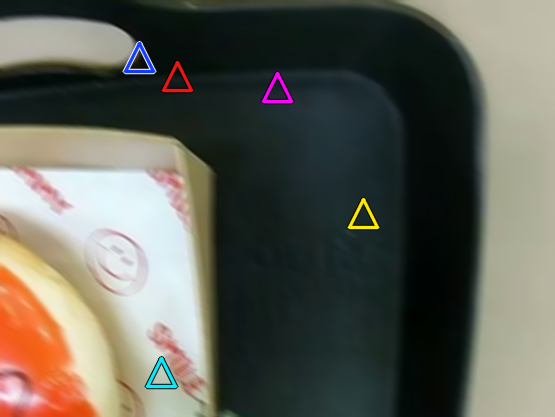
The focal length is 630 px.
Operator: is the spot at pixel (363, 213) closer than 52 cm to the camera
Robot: yes
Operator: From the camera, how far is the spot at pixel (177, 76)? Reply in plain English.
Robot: About 19.9 cm.
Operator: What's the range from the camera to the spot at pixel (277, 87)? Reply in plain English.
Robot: The depth is 20.0 cm.
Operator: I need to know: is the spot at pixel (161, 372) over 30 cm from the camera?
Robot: no
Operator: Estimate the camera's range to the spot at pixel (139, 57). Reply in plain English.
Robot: Looks like 19.1 cm.
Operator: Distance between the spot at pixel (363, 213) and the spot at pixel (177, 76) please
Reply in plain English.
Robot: Close to 7.5 cm.
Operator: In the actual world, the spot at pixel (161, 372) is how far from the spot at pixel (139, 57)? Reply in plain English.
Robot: About 9.7 cm.
